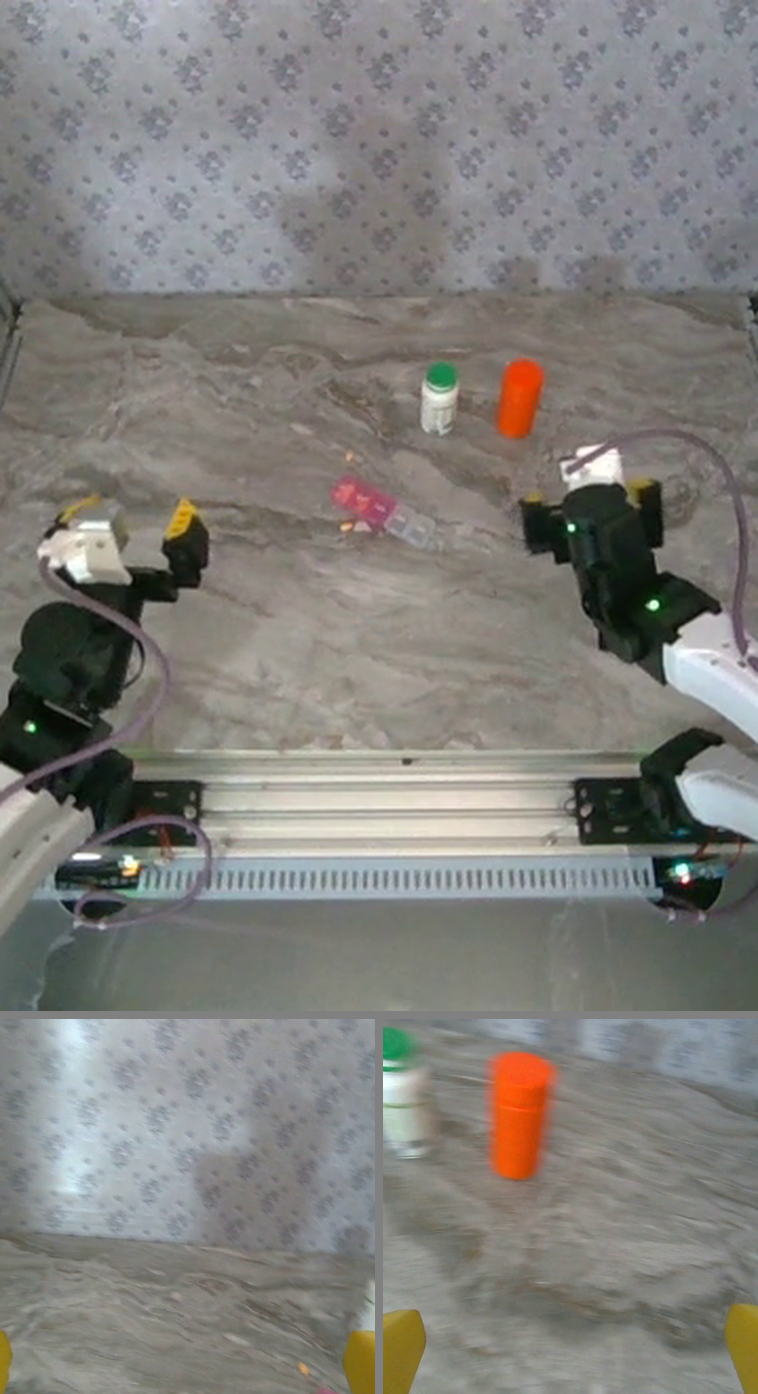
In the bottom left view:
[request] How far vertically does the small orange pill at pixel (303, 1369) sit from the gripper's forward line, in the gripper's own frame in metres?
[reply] Down 0.255 meters.
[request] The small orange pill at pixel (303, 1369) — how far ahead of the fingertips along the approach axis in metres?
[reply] 0.216 meters.
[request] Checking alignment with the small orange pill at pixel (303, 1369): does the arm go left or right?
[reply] Right.
